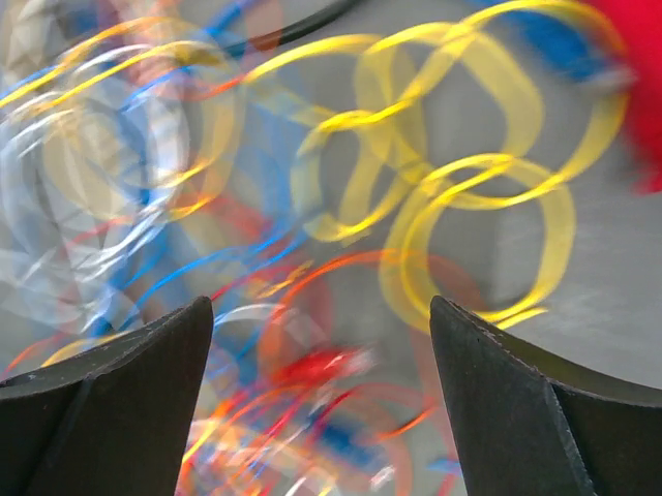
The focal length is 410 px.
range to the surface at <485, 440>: 98 mm.
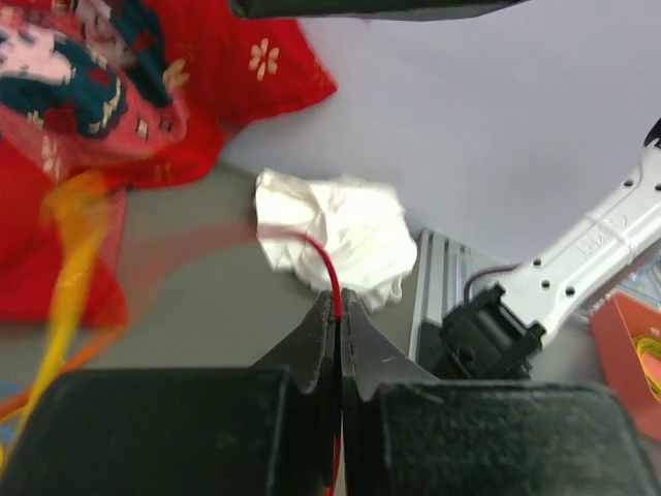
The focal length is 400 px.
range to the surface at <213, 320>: 428 mm.
